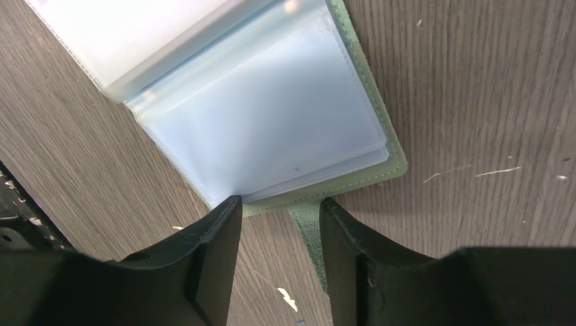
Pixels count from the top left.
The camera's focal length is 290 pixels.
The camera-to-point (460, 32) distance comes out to 10 centimetres.
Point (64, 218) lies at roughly 20 centimetres from the camera.
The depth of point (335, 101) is 11 centimetres.
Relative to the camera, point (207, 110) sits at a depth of 12 centimetres.
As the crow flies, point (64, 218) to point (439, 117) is 23 centimetres.
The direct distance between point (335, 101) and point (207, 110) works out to 5 centimetres.
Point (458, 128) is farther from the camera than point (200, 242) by 3 centimetres.
